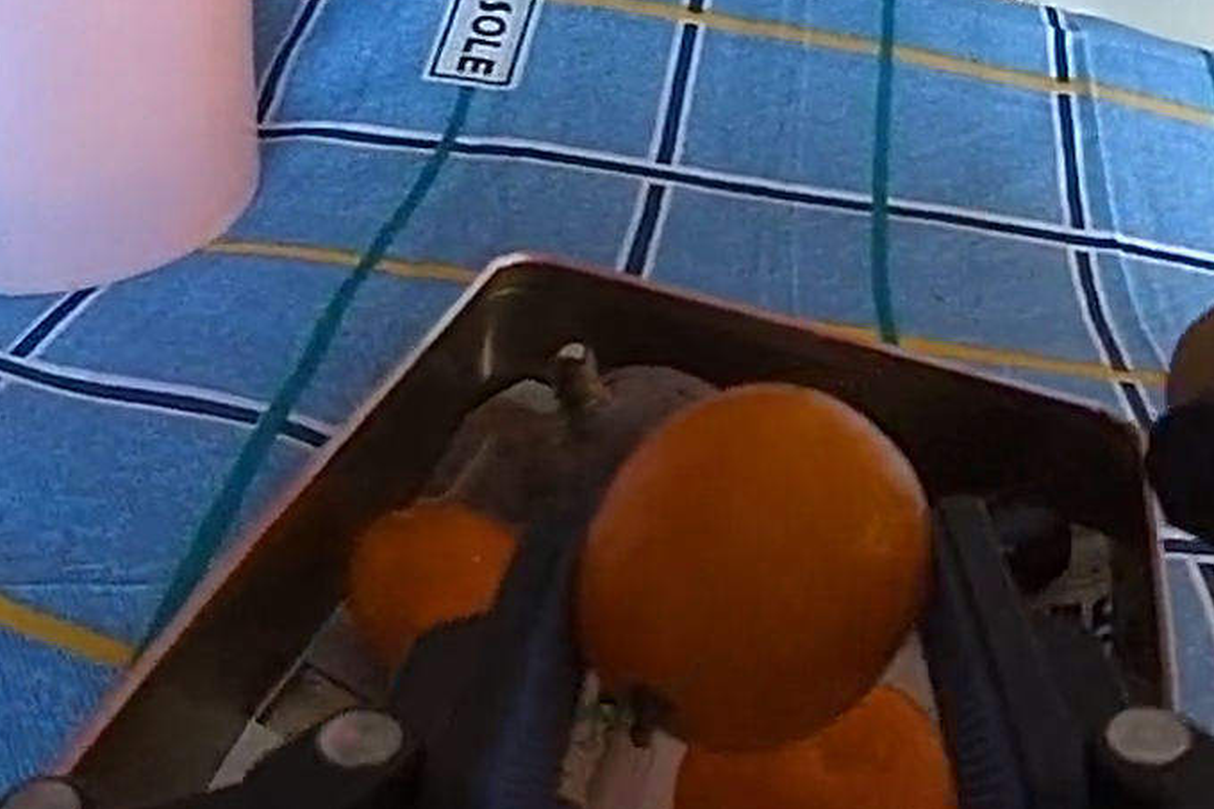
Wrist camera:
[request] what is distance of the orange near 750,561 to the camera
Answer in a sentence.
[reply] I'd estimate 99 mm.
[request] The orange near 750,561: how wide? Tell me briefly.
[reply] 33 mm wide.
